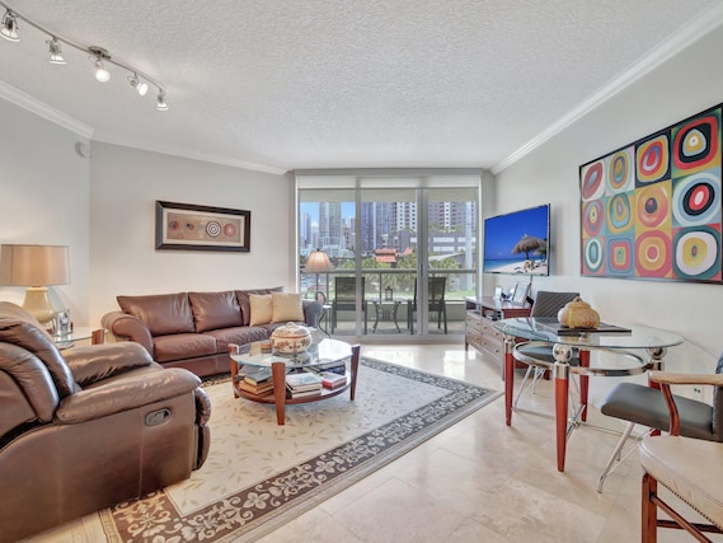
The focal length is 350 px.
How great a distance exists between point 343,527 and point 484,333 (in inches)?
114

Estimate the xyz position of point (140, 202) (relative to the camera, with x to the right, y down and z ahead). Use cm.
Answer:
(-253, -78, 403)

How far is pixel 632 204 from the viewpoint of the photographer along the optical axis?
2.58 m

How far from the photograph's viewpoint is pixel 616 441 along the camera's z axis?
7.62 feet

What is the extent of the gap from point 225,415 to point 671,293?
10.5 feet

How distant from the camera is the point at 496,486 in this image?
1852 mm

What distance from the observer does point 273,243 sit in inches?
203

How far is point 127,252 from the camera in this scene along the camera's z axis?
3.94 m

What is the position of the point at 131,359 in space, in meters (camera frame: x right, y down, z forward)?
(-1.59, 0.61, 2.43)

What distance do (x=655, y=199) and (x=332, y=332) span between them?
13.3ft

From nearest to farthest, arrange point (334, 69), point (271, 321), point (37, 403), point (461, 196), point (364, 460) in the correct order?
point (37, 403)
point (364, 460)
point (334, 69)
point (271, 321)
point (461, 196)

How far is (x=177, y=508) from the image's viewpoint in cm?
167

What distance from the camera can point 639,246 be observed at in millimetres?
2505

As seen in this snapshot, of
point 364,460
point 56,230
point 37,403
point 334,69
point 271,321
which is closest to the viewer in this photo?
point 37,403

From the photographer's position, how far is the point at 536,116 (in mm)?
3340

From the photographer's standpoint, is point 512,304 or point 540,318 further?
point 512,304

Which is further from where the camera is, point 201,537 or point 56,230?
point 56,230

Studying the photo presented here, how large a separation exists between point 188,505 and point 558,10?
318 centimetres

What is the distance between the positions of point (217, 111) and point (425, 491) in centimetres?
337

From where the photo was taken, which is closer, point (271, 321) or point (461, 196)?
point (271, 321)

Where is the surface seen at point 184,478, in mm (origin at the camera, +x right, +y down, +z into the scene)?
(-938, 1099, 1871)

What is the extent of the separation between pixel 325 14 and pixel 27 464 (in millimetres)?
2534

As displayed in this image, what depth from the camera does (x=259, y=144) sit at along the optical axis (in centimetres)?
410
